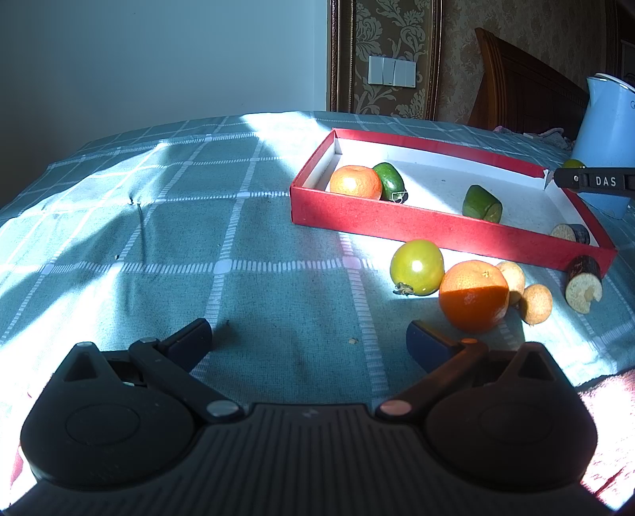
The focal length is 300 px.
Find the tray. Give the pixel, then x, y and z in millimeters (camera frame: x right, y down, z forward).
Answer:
(397, 226), at (66, -18, 215)

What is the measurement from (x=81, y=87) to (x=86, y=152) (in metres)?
0.32

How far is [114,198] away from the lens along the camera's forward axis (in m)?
0.29

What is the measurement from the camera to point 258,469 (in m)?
0.04

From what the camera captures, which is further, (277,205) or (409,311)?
(277,205)

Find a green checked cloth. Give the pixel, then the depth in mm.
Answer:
(159, 222), 246 mm

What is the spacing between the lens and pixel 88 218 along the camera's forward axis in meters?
0.26

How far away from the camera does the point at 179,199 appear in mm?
285

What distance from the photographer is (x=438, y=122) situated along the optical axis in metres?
0.59

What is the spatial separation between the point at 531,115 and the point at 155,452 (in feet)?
5.00

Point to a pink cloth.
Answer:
[611,405]

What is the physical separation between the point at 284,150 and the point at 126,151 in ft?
0.98

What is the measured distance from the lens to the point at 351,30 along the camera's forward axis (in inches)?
25.67

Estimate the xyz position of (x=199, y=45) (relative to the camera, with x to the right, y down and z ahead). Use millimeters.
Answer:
(-300, -562, 622)

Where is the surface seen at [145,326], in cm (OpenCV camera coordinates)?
(-9.9, 4.5, 15.6)

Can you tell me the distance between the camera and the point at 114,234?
23.1cm

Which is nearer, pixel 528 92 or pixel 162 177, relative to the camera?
pixel 162 177

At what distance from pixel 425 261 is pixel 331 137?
9.48 inches

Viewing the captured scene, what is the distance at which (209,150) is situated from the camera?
15.82 inches

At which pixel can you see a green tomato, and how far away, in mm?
(417,267), 164 mm

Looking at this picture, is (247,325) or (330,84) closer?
(247,325)
